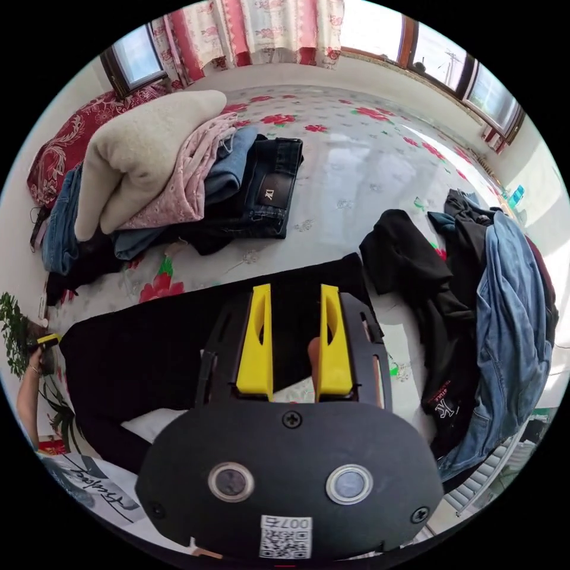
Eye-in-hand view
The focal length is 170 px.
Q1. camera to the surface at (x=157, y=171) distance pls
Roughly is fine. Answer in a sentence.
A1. The depth is 142 millimetres.

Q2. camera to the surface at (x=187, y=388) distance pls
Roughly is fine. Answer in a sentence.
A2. The depth is 219 millimetres.

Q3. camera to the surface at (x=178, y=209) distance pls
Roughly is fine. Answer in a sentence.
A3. The depth is 188 millimetres.

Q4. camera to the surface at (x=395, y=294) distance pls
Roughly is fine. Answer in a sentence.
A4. The depth is 254 millimetres.

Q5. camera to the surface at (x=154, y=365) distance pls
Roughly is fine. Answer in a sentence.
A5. The depth is 227 millimetres.

